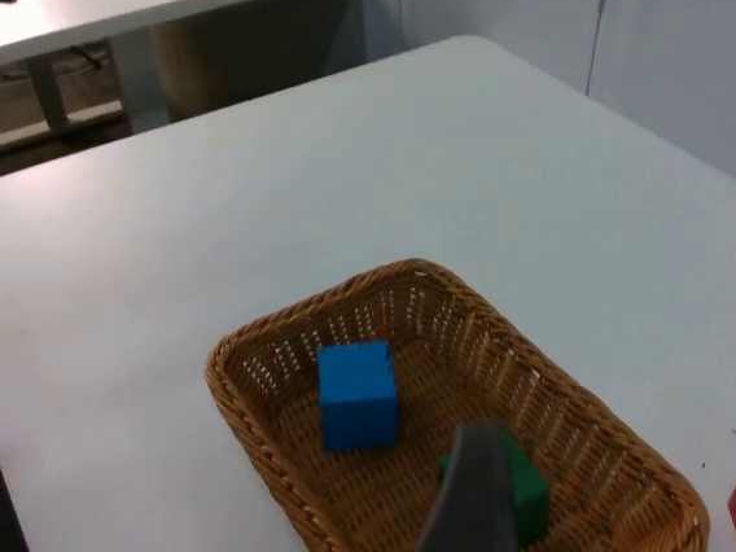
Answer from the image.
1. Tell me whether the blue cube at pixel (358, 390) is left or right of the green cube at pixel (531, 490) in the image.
left
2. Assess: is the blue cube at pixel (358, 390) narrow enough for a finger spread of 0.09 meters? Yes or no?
yes
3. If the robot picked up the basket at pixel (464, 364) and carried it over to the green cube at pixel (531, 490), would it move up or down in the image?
down
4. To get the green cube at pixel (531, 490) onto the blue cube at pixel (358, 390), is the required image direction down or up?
up
